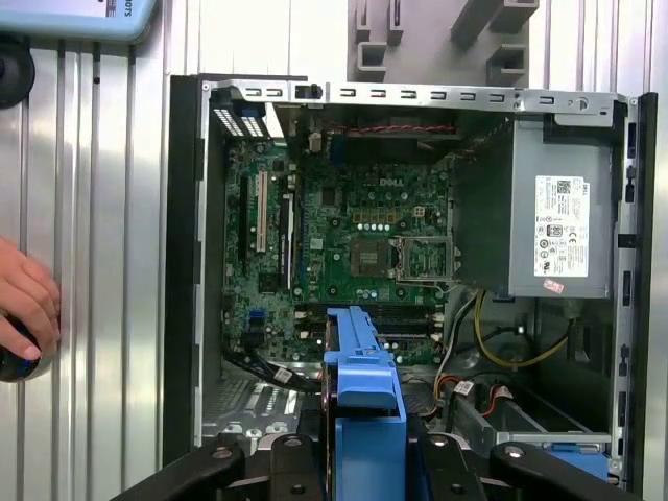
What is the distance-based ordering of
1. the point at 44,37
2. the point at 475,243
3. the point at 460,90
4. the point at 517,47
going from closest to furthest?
1. the point at 460,90
2. the point at 475,243
3. the point at 517,47
4. the point at 44,37

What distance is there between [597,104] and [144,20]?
443 mm

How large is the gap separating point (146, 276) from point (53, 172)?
0.160m

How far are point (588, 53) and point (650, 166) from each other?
250mm

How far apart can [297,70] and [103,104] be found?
0.227m

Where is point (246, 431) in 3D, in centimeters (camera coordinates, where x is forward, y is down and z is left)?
(31.4, 13.4, 6.4)

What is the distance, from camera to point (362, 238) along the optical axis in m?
0.457

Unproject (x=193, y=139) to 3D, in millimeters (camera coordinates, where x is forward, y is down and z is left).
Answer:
(298, -84, 100)

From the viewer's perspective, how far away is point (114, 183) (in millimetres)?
472

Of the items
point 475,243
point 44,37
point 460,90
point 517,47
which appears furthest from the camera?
point 44,37

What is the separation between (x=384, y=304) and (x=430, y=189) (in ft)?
0.449

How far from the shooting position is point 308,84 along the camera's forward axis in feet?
0.988

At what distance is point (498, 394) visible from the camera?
1.320ft

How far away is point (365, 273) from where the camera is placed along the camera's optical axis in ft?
1.494

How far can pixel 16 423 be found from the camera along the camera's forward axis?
47.2 centimetres

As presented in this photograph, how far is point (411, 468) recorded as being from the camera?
4.86 inches

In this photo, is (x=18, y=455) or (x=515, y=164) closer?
(x=515, y=164)

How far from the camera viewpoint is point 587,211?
31.9cm

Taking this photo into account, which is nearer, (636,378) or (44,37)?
(636,378)

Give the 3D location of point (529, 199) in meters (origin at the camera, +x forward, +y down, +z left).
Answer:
(0.319, -0.043, -0.153)

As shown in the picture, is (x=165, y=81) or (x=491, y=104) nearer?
(x=491, y=104)

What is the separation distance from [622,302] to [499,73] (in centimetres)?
26.6

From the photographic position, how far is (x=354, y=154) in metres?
0.401
